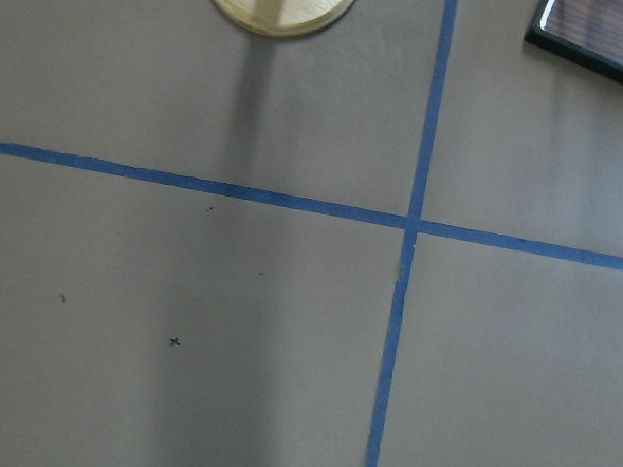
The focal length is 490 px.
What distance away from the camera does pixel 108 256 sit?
385 millimetres

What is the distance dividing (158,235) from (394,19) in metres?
0.258

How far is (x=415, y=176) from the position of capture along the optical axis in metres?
0.390

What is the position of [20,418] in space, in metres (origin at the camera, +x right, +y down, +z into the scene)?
(-0.224, 0.143, 0.379)

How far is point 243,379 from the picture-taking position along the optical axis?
0.382m

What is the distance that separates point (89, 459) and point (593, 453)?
39.2 cm

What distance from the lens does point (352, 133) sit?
0.391 m

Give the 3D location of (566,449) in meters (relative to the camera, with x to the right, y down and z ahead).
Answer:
(0.200, 0.170, 0.382)

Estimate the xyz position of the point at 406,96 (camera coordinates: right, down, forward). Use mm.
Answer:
(77, -111, 393)

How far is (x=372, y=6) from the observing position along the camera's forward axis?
396 mm

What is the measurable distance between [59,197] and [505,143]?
0.357 m

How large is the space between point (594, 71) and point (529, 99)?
60 millimetres

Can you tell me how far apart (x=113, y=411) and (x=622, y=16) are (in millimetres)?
513

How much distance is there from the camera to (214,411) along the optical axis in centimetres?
38.1

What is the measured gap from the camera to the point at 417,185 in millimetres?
390

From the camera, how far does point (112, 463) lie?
37.8 cm

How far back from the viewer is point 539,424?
38.3 centimetres

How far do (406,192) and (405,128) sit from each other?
5.2 cm
